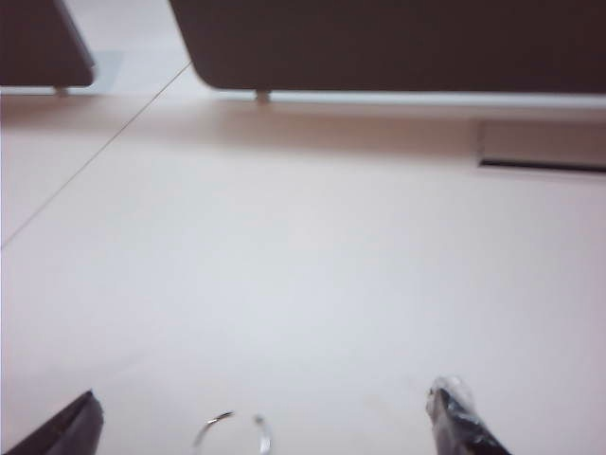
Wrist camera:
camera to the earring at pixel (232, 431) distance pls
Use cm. Around 32 centimetres.
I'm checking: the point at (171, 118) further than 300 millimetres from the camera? Yes.
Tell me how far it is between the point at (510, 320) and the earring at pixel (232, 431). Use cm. Around 23 centimetres.
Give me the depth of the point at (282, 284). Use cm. Around 41 centimetres.
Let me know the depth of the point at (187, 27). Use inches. Around 24 inches.
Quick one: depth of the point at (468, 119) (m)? Around 0.56 metres.
